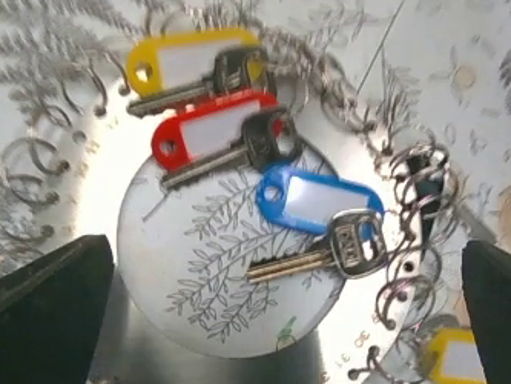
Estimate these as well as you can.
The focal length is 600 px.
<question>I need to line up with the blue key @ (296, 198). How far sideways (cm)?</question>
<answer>0.3 centimeters right</answer>
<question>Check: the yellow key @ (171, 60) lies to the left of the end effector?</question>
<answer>Yes</answer>
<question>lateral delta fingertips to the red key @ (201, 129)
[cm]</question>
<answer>3.1 centimeters left</answer>
